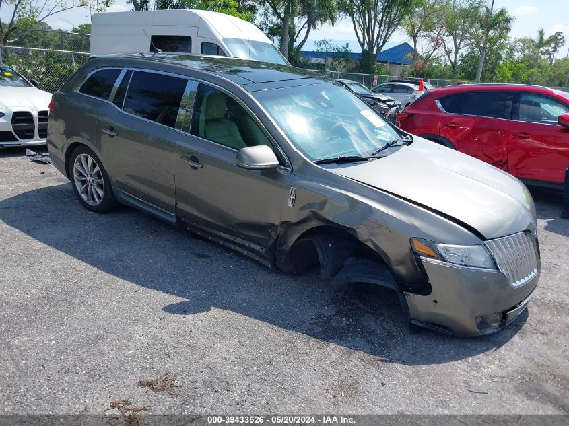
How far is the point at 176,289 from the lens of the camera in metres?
3.98

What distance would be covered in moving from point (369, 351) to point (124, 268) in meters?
2.30

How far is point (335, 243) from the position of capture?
3783 mm

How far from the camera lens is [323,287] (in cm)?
415

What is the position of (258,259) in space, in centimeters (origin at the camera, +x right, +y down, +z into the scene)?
(-23, 40, 413)

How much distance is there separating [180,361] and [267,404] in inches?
26.9

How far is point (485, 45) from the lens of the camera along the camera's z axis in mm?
46312

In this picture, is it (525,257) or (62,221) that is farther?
(62,221)

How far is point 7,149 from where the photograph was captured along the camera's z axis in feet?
29.5

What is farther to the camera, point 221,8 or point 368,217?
point 221,8

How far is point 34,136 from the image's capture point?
8.57 metres

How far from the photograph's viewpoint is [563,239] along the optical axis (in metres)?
5.68

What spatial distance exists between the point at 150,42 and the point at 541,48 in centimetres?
6852

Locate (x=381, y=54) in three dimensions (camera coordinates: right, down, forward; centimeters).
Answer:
(1138, -1857, 5653)

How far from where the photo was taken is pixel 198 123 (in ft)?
14.5

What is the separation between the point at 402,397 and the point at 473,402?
41 centimetres

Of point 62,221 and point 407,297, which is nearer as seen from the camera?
point 407,297

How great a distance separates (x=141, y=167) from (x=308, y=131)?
1815 millimetres

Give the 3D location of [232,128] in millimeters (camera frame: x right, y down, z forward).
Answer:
(-455, -739, 4230)

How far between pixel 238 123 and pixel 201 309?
161cm

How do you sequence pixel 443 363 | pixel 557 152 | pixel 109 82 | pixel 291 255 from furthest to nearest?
pixel 557 152
pixel 109 82
pixel 291 255
pixel 443 363

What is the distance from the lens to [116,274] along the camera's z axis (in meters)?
4.19

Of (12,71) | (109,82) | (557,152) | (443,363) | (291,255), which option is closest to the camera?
(443,363)
